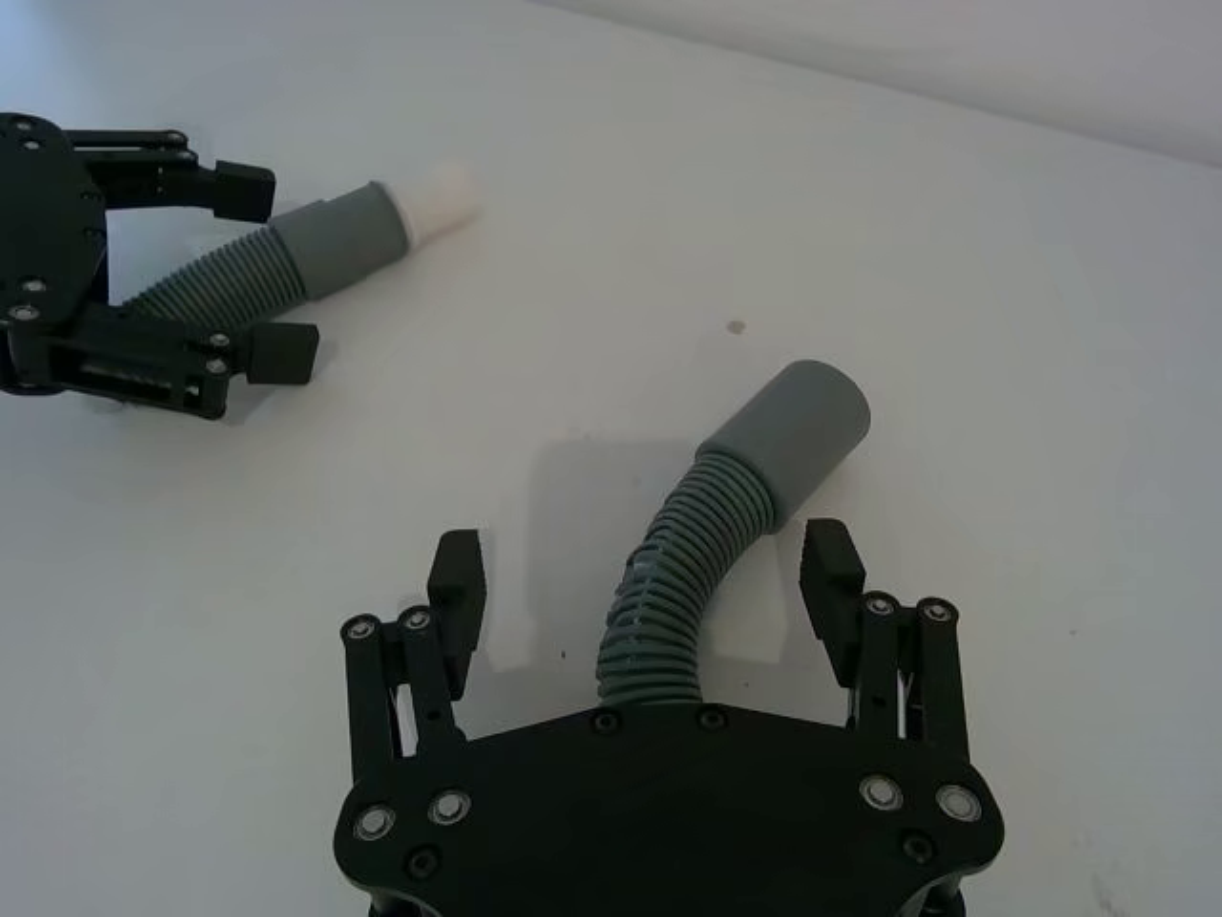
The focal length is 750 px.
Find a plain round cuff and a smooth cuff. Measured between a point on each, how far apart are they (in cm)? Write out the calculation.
Plain round cuff: pixel (793, 430), depth ~ 17.7 cm
Smooth cuff: pixel (346, 230), depth ~ 23.2 cm
Offset in the image plane ~ 14.1 cm
Depth offset = 23.2 - 17.7 = 5.5 cm
Distance = sqrt(offset in the image plane**2 + depth offset**2) = sqrt(14.1**2 + 5.5**2) = 15.1 cm
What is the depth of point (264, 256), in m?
0.222
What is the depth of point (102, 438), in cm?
20.8
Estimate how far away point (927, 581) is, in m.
0.191
